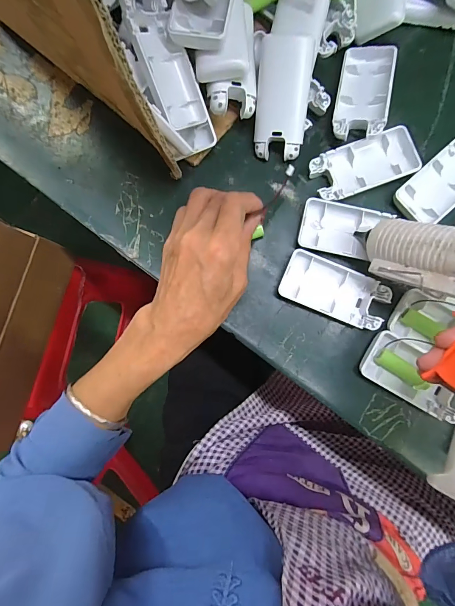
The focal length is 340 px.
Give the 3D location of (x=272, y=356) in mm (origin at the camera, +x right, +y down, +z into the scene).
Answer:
(42, 49, 311)

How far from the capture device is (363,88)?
0.310m

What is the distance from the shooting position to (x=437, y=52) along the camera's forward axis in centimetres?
32.2

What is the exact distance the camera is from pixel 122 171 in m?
0.320

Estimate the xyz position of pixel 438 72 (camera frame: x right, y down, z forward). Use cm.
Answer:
(20.0, -21.8, 32.1)

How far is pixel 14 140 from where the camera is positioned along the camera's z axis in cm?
31.5

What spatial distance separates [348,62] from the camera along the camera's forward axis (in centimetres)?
31.4

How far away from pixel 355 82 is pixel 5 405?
0.602 m

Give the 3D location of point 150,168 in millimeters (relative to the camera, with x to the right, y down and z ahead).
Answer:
(-72, -126, 318)

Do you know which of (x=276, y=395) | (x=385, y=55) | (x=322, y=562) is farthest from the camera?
(x=276, y=395)

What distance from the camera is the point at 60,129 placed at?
31.9 cm

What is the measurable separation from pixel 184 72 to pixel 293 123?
99 millimetres

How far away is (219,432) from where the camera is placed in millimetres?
459

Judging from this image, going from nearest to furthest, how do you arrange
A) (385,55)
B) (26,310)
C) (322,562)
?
(322,562)
(385,55)
(26,310)

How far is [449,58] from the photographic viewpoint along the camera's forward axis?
321 millimetres

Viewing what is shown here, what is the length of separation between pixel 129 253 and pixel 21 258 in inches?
8.31

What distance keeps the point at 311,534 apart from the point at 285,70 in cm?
40.1

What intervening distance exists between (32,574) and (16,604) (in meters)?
0.023

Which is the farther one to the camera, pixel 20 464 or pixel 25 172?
pixel 25 172

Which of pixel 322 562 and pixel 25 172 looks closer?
pixel 322 562

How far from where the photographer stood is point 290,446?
0.502 metres

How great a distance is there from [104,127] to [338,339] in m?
0.296

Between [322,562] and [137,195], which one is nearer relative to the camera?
[322,562]
